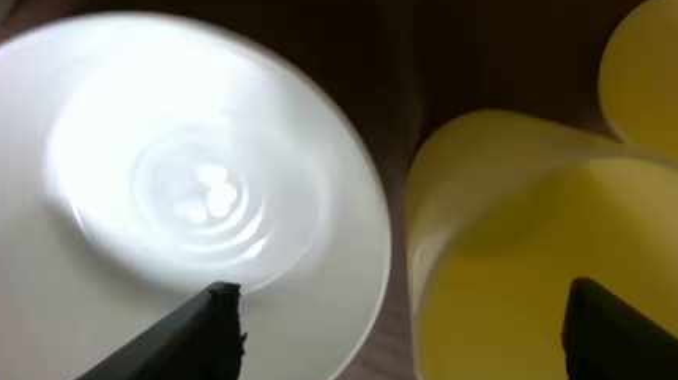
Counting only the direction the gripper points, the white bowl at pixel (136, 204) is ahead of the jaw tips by 2.8 inches.
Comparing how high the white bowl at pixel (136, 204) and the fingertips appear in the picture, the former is higher.
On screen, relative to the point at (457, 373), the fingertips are higher.
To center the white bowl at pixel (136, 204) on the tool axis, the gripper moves 3.4 inches to the left and 1.1 inches down.
